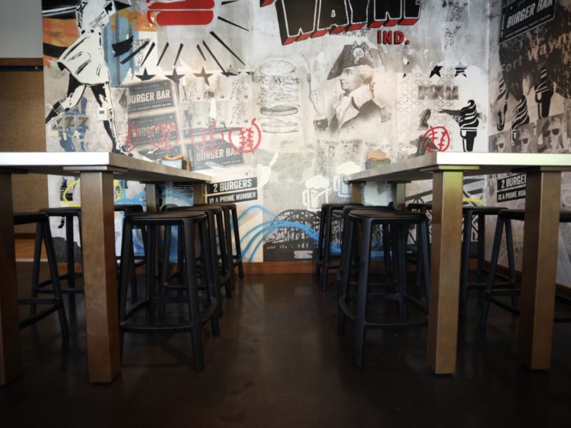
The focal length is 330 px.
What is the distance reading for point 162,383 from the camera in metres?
1.42

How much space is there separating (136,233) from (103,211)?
7.31 feet

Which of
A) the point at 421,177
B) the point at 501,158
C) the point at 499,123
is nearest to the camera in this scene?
the point at 501,158

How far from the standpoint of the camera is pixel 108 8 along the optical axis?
10.7 feet

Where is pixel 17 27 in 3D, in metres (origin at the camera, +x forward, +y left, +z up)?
(4.77, 3.90, 2.72)

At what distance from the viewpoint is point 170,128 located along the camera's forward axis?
3.34m

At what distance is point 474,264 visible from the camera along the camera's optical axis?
3.54 m

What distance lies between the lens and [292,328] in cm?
201

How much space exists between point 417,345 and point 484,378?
14.4 inches

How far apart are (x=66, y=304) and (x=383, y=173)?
251 centimetres

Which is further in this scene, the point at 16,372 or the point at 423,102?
the point at 423,102

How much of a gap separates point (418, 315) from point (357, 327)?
92 cm

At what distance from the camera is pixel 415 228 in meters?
3.48

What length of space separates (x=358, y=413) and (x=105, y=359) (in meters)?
1.06

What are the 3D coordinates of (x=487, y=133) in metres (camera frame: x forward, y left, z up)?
(3.39, -2.09, 0.83)

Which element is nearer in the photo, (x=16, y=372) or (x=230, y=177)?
(x=16, y=372)

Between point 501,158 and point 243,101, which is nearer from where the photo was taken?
point 501,158

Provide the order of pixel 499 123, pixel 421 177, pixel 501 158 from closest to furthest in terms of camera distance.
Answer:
pixel 501 158 < pixel 421 177 < pixel 499 123

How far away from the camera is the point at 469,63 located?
3.34m

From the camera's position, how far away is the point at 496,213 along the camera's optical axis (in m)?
2.17

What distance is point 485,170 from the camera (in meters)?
1.60

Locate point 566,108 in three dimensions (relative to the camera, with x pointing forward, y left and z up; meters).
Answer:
(2.44, -2.09, 0.79)

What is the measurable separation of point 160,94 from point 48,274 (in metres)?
2.20
